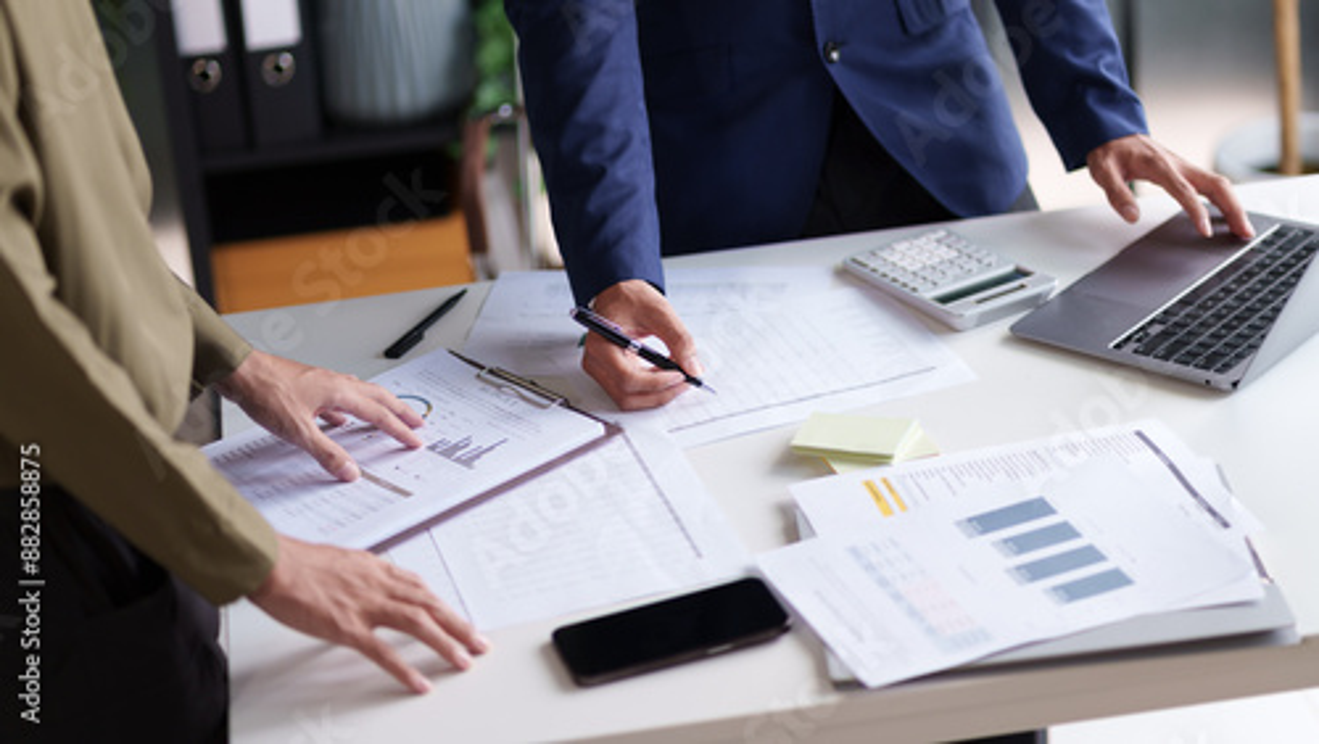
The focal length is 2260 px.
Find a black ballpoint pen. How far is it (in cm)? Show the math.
Pixel: (634, 344)
Endpoints: (573, 310), (713, 391)
Size in the image = √((713 - 573)² + (391 - 310)²) = 162 px
Real size ≈ 11.7 cm
Distance = focal length · real size / size in the image = 2260 · 11.7 / 162 = 163.2 cm
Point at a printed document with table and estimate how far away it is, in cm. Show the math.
Pixel: (739, 346)
Endpoints: (470, 336), (972, 373)
Size in the image = √((972 - 470)² + (373 - 336)²) = 503 px
Real size ≈ 38.0 cm
Distance = focal length · real size / size in the image = 2260 · 38.0 / 503 = 170.7 cm
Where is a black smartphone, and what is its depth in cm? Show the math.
Pixel: (671, 631)
Endpoints: (560, 655), (782, 605)
Size in the image = √((782 - 560)² + (655 - 605)²) = 228 px
Real size ≈ 13.7 cm
Distance = focal length · real size / size in the image = 2260 · 13.7 / 228 = 135.8 cm
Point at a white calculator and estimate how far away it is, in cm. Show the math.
Pixel: (950, 278)
Endpoints: (848, 257), (1048, 296)
Size in the image = √((1048 - 848)² + (296 - 257)²) = 204 px
Real size ≈ 15.8 cm
Distance = focal length · real size / size in the image = 2260 · 15.8 / 204 = 175.0 cm
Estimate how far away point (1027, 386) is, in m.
1.615
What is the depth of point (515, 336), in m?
1.758
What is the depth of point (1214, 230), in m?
1.816
